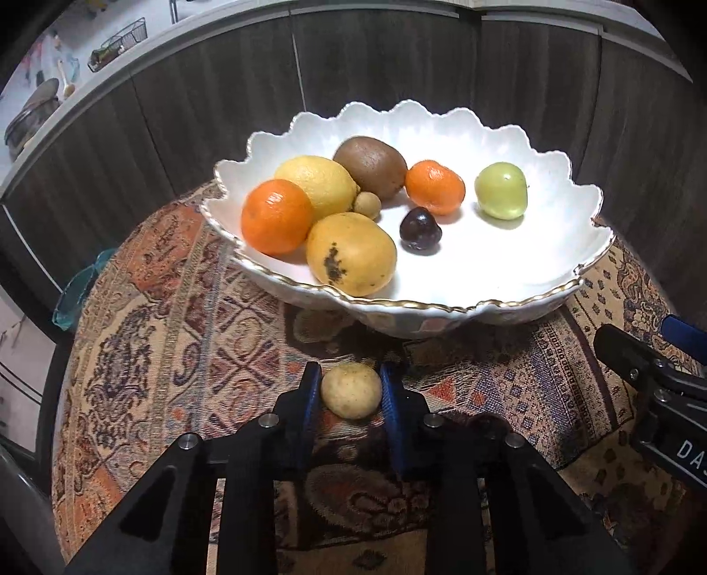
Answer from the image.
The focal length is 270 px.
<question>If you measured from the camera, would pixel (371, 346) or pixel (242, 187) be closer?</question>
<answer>Pixel (371, 346).</answer>
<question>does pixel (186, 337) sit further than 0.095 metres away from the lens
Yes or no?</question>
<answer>Yes</answer>
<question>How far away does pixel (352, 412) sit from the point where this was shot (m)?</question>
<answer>0.110 metres from the camera.</answer>
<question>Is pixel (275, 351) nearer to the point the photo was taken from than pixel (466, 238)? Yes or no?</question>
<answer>Yes</answer>
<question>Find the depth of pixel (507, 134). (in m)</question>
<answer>0.204 metres.</answer>
